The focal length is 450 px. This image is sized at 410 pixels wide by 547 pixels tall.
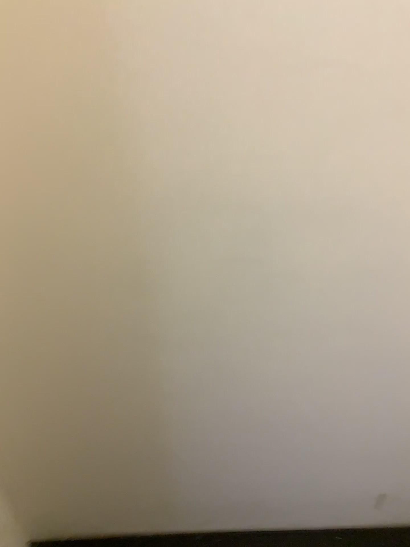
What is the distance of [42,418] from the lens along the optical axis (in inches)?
43.7

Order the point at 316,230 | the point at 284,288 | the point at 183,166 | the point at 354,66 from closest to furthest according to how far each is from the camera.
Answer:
the point at 354,66 < the point at 183,166 < the point at 316,230 < the point at 284,288

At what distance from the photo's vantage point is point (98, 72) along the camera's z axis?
68 cm

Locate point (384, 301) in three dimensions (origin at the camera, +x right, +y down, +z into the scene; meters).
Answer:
(0.36, 0.07, 0.91)

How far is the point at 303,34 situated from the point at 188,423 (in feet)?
2.91

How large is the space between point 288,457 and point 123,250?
76 centimetres

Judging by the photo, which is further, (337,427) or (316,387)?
(337,427)

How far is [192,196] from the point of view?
793 millimetres

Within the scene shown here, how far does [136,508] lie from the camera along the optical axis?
4.45ft

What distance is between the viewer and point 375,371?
1.03m

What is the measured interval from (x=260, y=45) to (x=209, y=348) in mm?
605

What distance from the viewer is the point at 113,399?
108 cm

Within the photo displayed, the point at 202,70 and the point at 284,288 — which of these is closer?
the point at 202,70

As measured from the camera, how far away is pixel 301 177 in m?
0.77

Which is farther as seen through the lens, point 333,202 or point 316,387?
point 316,387

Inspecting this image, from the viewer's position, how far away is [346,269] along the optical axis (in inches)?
34.6

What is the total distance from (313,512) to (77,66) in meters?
1.36

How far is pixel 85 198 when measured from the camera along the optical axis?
79 cm

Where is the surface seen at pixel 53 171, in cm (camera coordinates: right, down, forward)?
(-25, -16, 76)

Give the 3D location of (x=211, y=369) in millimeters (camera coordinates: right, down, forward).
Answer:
(17, 231, 1028)

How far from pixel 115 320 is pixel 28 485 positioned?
67 centimetres

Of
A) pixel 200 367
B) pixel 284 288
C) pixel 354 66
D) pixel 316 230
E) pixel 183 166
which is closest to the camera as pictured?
pixel 354 66

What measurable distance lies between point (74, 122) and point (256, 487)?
3.61ft
